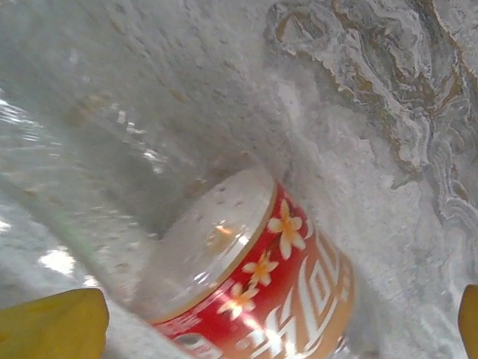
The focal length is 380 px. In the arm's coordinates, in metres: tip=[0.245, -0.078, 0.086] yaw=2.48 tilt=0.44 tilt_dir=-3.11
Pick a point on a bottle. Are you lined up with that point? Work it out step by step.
Bottle: at (189, 234)
Spot straight below the gripper: (266, 286)
Offset right in the picture ≈ -0.017 m
Offset up in the picture ≈ 0.007 m
Picture right, in the arm's axes = (cos(yaw), sin(yaw)) = (cos(2.48), sin(2.48)) = (-0.789, 0.614)
Picture up, in the arm's axes = (-sin(yaw), cos(yaw)) = (-0.614, -0.789)
Move = offset right × picture right + offset up × picture up = -0.017 × (-0.789, 0.614) + 0.007 × (-0.614, -0.789) = (0.009, -0.016) m
Goal = tip + move = (0.245, -0.078) + (0.009, -0.016) = (0.254, -0.094) m
Length of the move = √(0.009² + (-0.016)²) = 0.018 m
Lined up (within 0.02 m)? 0.018 < 0.02, so yes
